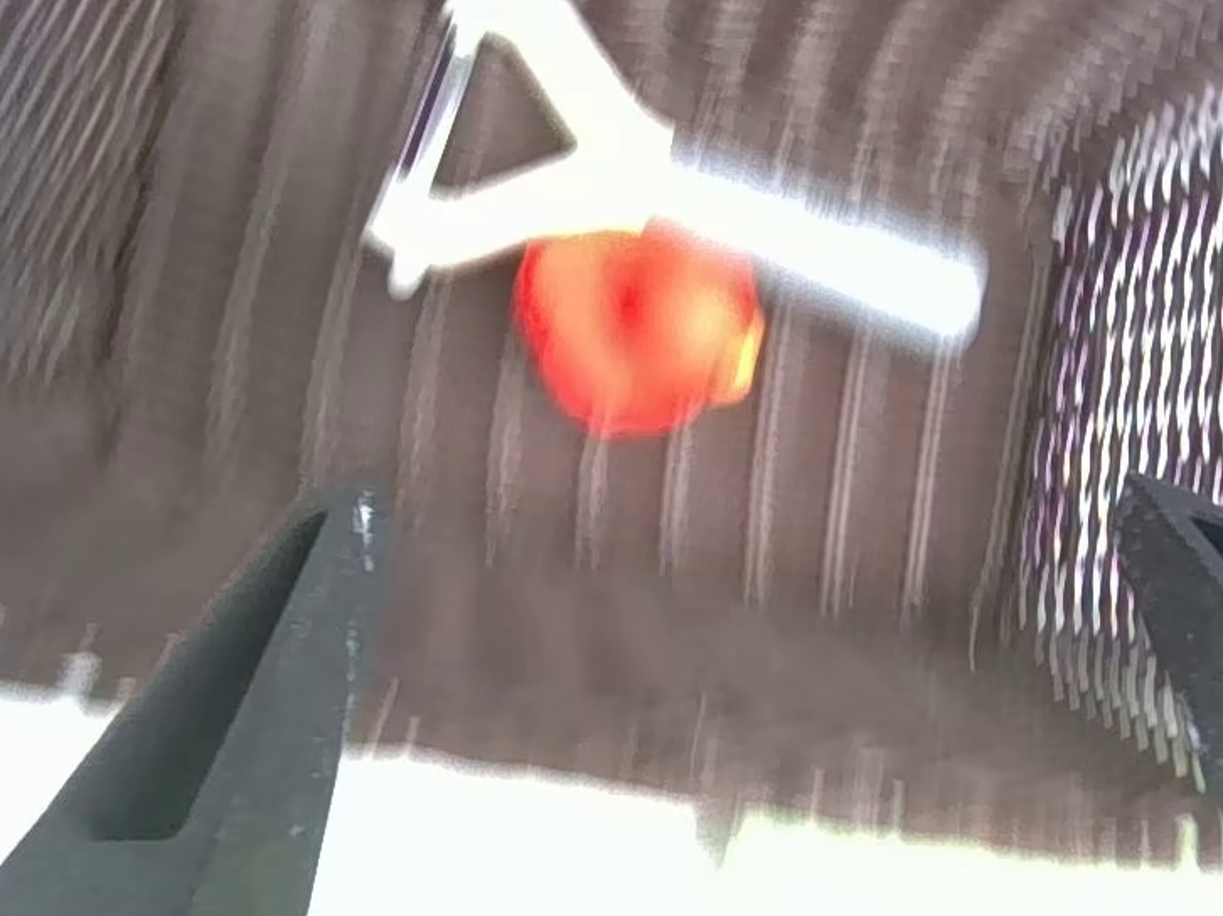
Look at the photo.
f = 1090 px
(1) Not the length, the width: how wide is the red toy? Tell me briefly.
Solution: About 6.3 cm across.
(2) How far back from the lens is the red toy? Answer in a sentence.
Solution: The camera is 27.2 cm from the red toy.
(3) What distance separates the white-headed peeler from the camera? Answer in a sentence.
Solution: The camera is 27.3 cm from the white-headed peeler.
